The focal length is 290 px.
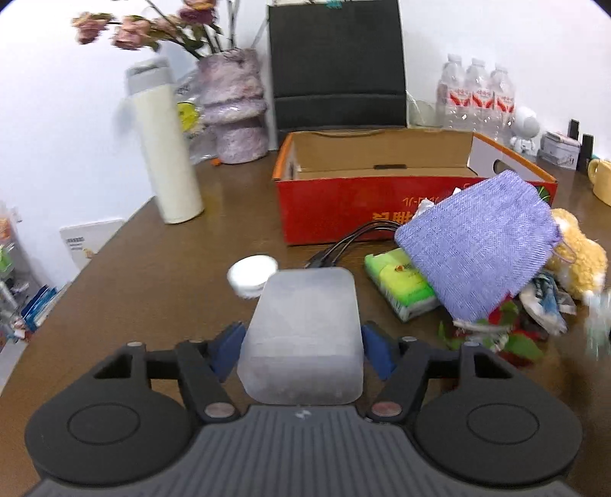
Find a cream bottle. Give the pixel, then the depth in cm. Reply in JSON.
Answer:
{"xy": [164, 153], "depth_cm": 30.9}

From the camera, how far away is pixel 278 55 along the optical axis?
425 millimetres

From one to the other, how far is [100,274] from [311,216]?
0.880 ft

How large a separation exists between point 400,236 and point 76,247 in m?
1.200

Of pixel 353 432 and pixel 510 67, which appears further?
pixel 510 67

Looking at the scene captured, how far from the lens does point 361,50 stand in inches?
15.96

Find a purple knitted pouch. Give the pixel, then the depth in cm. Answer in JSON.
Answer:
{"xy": [481, 245], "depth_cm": 18.5}

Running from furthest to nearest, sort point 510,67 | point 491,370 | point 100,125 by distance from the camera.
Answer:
1. point 100,125
2. point 510,67
3. point 491,370

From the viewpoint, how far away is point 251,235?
318 millimetres

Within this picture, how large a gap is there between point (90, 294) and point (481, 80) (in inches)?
31.31

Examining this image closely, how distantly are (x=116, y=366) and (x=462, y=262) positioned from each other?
0.689 ft

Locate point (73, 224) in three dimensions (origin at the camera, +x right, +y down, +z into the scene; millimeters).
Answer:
(-887, -126, 824)

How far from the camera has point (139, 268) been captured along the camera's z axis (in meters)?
0.289

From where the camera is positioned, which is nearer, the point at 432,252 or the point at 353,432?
the point at 353,432

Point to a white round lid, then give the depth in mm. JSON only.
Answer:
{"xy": [252, 273], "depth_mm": 235}

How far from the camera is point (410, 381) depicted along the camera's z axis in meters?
0.071

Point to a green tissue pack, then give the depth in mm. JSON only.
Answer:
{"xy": [401, 283], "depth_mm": 201}

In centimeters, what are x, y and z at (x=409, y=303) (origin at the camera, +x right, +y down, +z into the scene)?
(7.2, 3.2, 18.6)

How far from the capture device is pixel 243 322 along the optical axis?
8.40 inches

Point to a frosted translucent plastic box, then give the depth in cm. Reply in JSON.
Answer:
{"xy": [302, 333], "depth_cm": 12.7}

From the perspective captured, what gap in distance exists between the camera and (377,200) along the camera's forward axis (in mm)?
251

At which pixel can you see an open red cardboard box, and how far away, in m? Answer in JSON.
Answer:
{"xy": [382, 180], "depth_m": 0.238}

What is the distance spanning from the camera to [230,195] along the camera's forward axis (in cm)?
42.1
